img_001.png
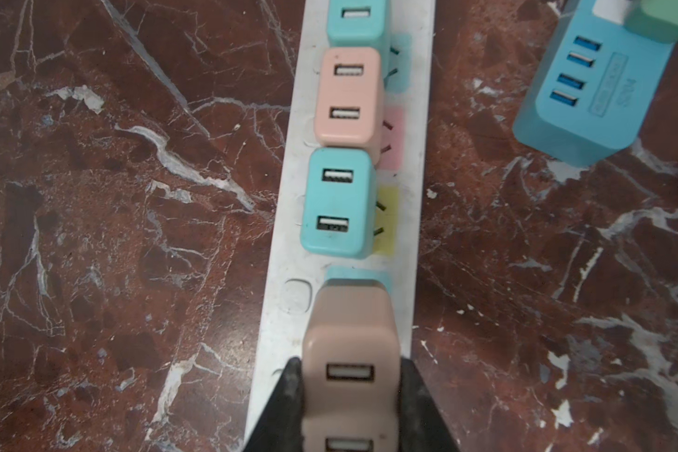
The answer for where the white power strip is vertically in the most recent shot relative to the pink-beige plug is down.
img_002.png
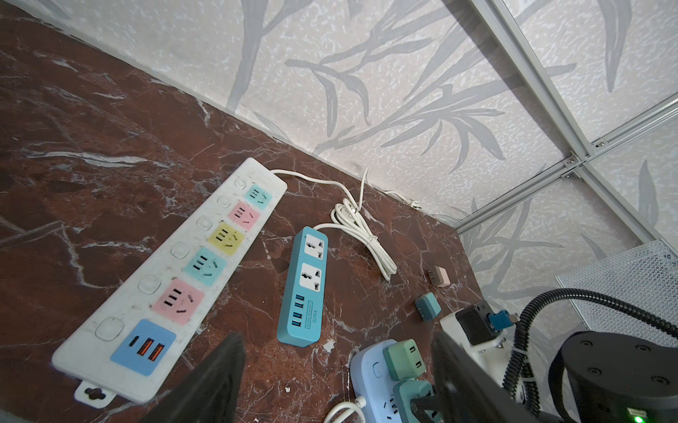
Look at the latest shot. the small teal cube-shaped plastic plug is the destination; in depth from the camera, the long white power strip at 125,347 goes farther
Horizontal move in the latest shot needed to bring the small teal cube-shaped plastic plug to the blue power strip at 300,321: left.
